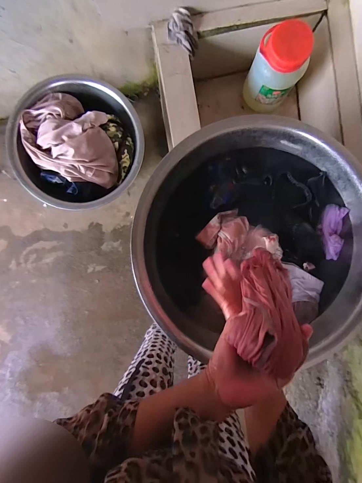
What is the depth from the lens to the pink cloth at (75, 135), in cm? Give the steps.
Opposite edges: (21, 141), (111, 141)
True size across the line of sight ≈ 29.6 cm
Size in pixels = 111 − 21 = 90 px
Focal length ≈ 240 px
Depth = focal length × true size ÷ size in pixels = 240 × 29.6 ÷ 90 = 78.9 cm
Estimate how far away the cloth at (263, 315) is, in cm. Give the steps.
Opposite edges: (246, 258), (286, 382)
True size across the line of sight ≈ 23.4 cm
Size in pixels = √((286 − 246)² + (382 − 258)²) = 130 px
Depth = focal length × true size ÷ size in pixels = 240 × 23.4 ÷ 130 = 43.2 cm
